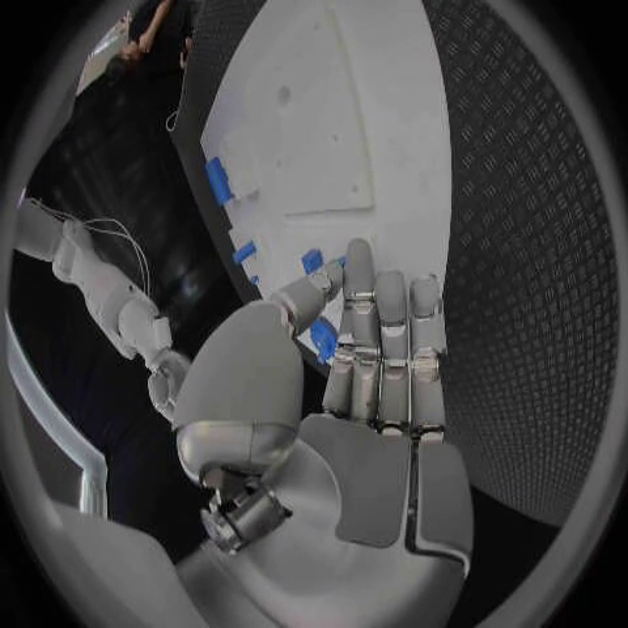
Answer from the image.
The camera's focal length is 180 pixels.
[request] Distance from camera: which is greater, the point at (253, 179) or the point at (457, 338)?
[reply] the point at (253, 179)
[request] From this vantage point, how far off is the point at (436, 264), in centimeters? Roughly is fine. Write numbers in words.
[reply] ten centimetres
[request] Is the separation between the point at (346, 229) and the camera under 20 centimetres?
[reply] yes
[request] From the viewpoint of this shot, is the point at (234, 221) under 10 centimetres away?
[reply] no
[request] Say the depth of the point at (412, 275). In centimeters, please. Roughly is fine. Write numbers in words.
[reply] twelve centimetres
